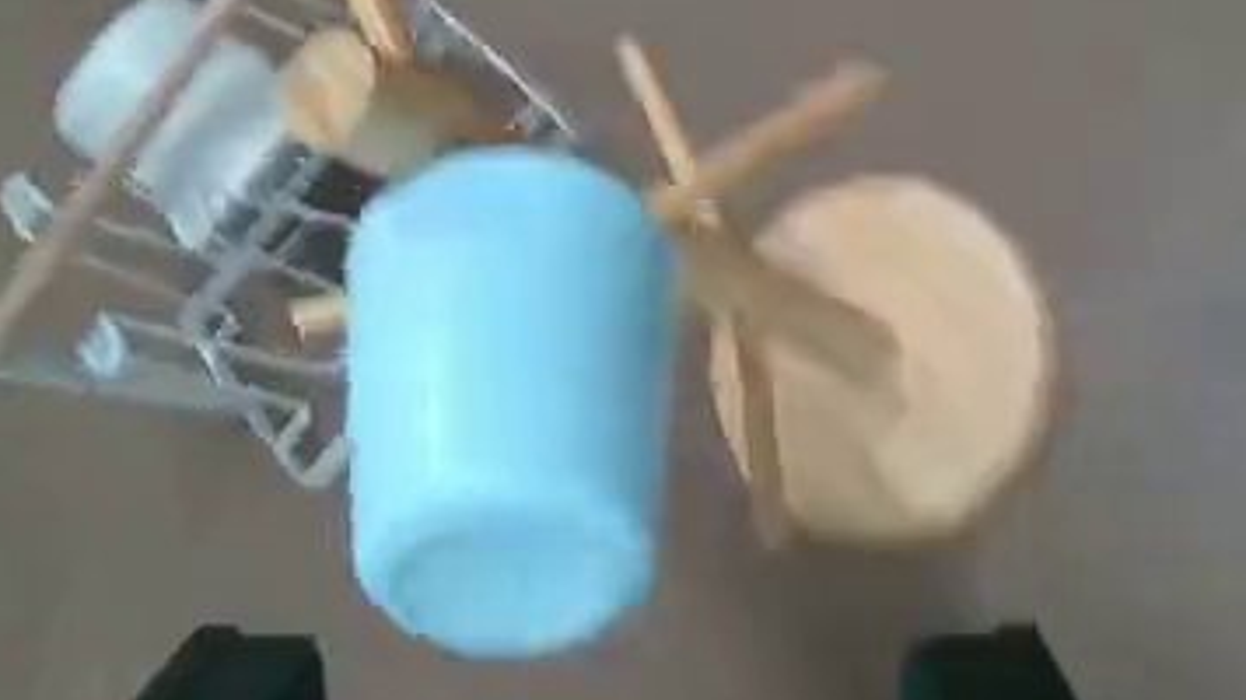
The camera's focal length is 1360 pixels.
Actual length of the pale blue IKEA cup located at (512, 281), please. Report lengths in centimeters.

It comes to about 10 cm.

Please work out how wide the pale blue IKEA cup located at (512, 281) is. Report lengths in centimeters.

Roughly 6 cm.

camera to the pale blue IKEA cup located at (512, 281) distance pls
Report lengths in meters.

Looks like 0.27 m.

